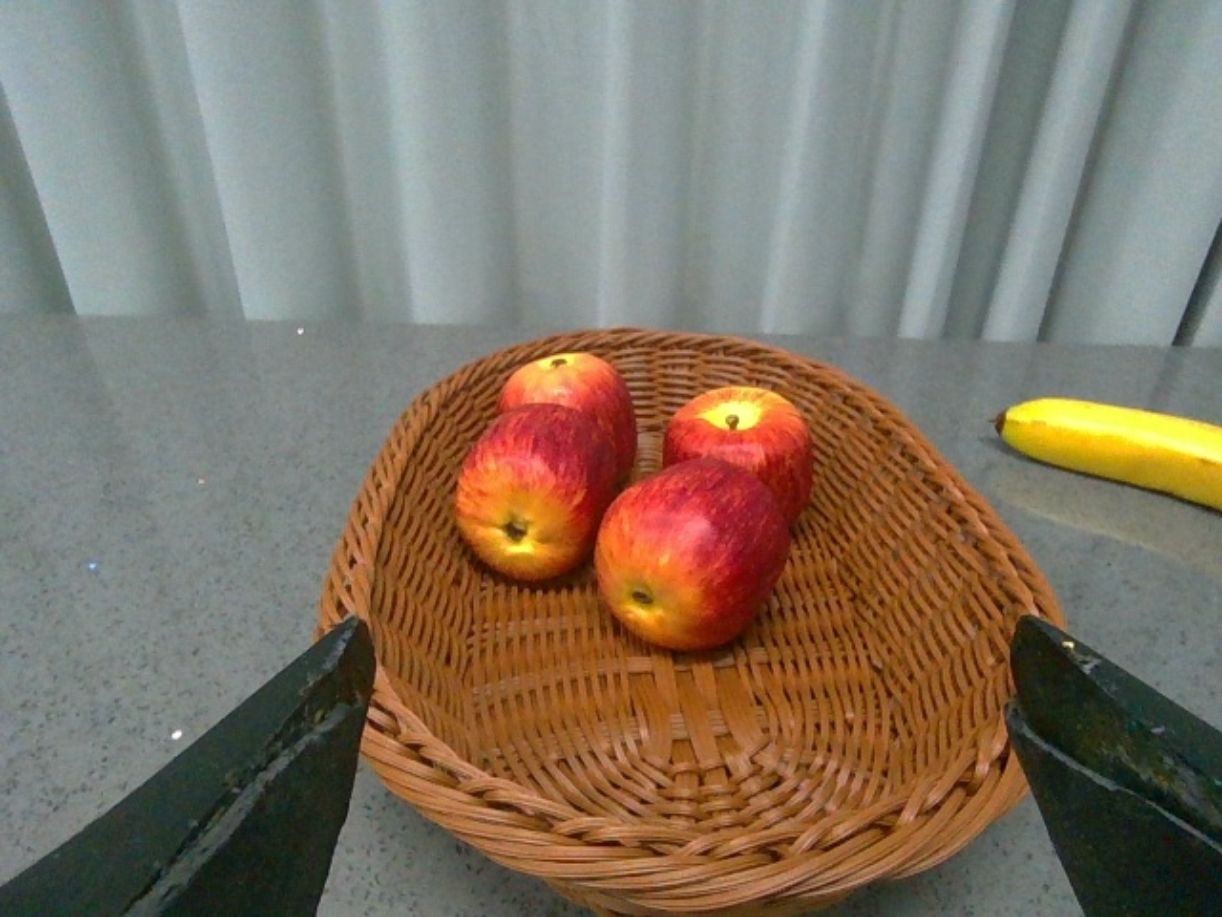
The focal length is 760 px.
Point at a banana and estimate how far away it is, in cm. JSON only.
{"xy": [1135, 447], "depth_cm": 42.4}
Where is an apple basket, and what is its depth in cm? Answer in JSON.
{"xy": [804, 763], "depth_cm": 25.0}
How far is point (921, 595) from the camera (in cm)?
28.9
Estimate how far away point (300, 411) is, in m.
0.505
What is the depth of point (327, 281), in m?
0.677
